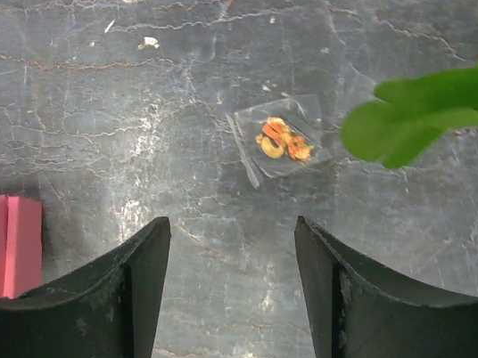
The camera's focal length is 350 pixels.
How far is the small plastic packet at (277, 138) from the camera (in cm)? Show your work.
Physical span ≈ 4.5 cm
Opposite edges: (240, 151), (320, 124)
Span in pixels = √((320 - 240)² + (151 - 124)²) = 84 px
Depth = focal length × physical span / span in pixels = 350 × 4.5 / 84 = 18.8 cm
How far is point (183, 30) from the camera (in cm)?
17.7
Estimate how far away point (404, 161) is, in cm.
10.9
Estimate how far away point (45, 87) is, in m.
0.191
